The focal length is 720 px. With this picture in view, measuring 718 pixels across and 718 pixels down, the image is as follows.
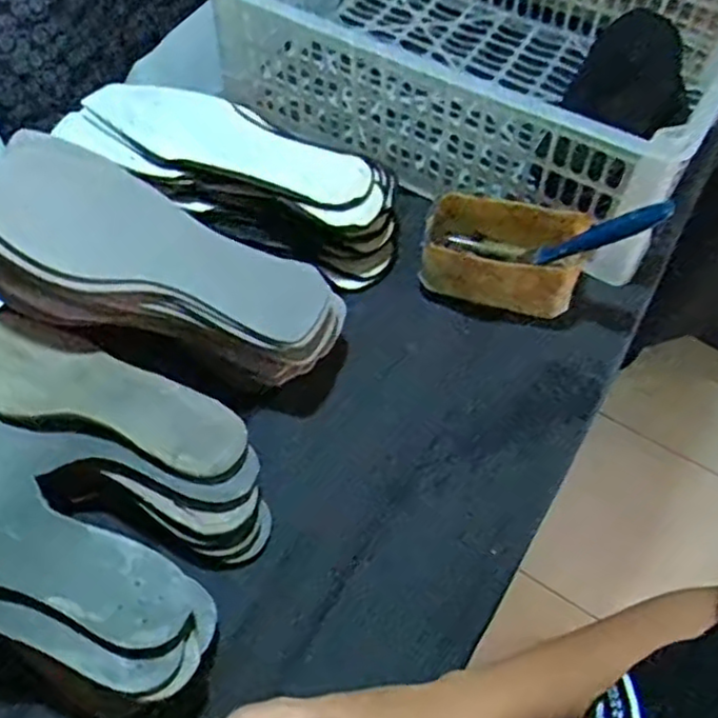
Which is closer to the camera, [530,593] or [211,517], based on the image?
[211,517]

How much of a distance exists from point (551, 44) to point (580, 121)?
0.32 meters

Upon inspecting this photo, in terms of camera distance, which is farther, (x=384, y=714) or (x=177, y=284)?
(x=177, y=284)

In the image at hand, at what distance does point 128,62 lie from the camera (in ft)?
2.74

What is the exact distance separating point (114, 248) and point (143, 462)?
0.482 ft

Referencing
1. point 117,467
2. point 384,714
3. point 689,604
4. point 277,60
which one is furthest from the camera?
point 277,60

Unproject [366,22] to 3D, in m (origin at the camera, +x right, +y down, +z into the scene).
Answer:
(0.009, -0.375, 0.806)

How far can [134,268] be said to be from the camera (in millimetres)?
496

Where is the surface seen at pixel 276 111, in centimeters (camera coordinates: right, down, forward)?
(-8.2, -24.6, 71.9)

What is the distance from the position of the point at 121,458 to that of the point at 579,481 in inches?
42.83

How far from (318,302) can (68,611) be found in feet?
0.83

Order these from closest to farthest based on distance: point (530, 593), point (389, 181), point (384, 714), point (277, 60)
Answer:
point (384, 714)
point (389, 181)
point (277, 60)
point (530, 593)

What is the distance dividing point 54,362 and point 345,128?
1.140 ft

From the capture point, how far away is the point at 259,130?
61.7 cm

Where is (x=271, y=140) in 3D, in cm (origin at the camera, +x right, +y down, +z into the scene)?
(-7.5, -18.5, 61.5)

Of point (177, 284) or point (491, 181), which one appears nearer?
point (177, 284)

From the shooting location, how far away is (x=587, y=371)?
1.933 feet

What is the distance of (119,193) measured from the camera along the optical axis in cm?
50.1

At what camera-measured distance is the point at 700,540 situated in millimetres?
1395

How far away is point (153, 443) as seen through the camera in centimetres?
47.7

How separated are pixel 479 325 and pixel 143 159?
1.040 feet

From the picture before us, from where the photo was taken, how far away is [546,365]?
59.5cm

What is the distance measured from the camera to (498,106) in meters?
0.55
